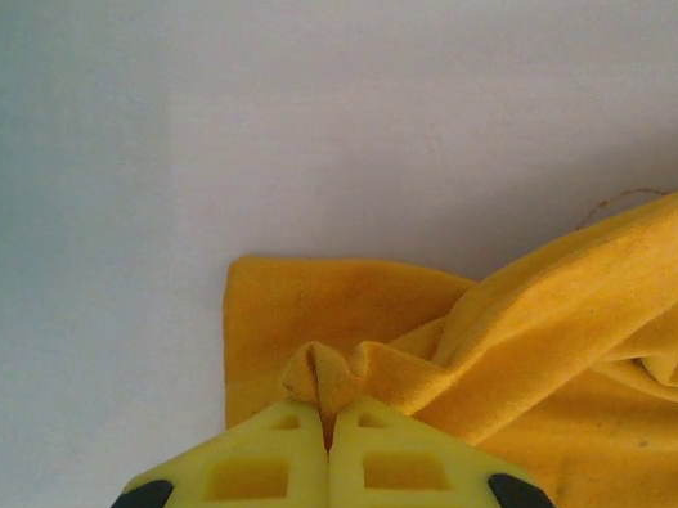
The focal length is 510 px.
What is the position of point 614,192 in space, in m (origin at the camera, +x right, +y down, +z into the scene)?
(0.086, -0.019, 0.160)

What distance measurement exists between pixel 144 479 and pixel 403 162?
12.0 centimetres

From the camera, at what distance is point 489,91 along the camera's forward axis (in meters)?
0.156

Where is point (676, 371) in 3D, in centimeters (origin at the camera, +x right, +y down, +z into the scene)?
(10.1, 3.5, 15.5)

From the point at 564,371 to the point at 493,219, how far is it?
4.9cm

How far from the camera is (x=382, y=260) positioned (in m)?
0.161

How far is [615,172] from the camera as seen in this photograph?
159 mm

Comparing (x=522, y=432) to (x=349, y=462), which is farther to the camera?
(x=522, y=432)

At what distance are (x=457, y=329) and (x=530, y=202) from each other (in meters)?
0.049

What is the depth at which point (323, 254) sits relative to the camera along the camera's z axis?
0.165 m

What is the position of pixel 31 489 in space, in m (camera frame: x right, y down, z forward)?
(-0.111, 0.085, 0.180)

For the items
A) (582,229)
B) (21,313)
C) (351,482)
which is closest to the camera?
(351,482)

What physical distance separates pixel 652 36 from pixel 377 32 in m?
0.083

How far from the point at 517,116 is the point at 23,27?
16.0 centimetres

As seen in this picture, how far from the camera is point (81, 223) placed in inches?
6.51

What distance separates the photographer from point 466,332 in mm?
142

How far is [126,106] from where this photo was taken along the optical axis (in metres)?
0.159

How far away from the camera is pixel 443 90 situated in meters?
0.156

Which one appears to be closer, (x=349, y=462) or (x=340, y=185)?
(x=349, y=462)

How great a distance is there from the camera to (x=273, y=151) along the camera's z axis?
16.0 centimetres

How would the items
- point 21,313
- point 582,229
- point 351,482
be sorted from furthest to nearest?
point 21,313, point 582,229, point 351,482

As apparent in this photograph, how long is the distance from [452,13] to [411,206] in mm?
60

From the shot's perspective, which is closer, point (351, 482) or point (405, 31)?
point (351, 482)
